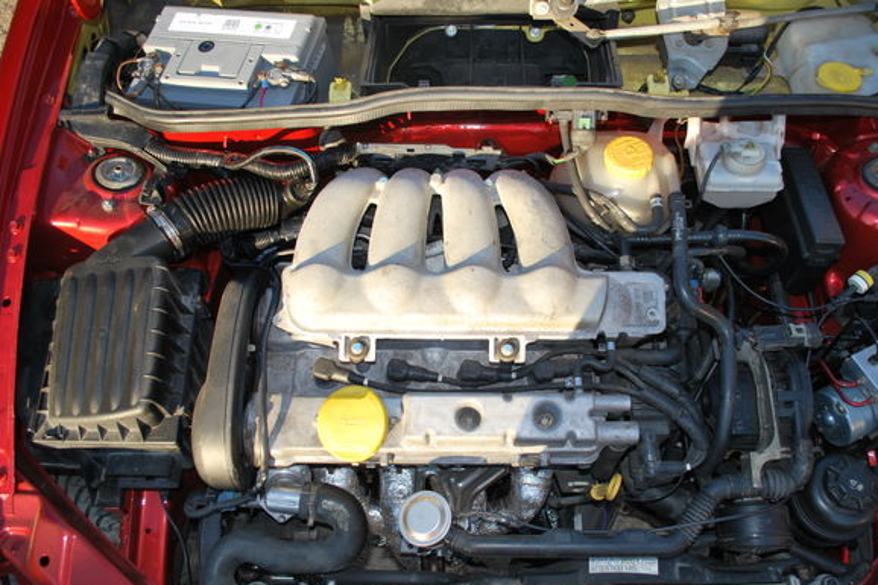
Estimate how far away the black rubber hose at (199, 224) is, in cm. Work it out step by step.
Endpoints: (90, 258), (284, 188)
True size ≈ 27.2 cm
Apparent size = √((284 - 90)² + (258 - 188)²) = 206 px
Focal length ≈ 730 px
Distance = focal length × true size / apparent size = 730 × 27.2 / 206 = 96.4 cm
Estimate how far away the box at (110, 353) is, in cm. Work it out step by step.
Endpoints: (120, 259), (120, 448)
True size ≈ 24.6 cm
Apparent size = 448 - 259 = 189 px
Distance = focal length × true size / apparent size = 730 × 24.6 / 189 = 95.0 cm
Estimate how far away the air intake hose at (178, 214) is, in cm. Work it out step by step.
Endpoints: (91, 257), (284, 188)
True size ≈ 27.0 cm
Apparent size = √((284 - 91)² + (257 - 188)²) = 205 px
Distance = focal length × true size / apparent size = 730 × 27.0 / 205 = 96.1 cm
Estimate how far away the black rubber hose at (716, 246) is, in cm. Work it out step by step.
Endpoints: (623, 238), (785, 257)
True size ≈ 21.0 cm
Apparent size = √((785 - 623)² + (257 - 238)²) = 163 px
Distance = focal length × true size / apparent size = 730 × 21.0 / 163 = 94.0 cm
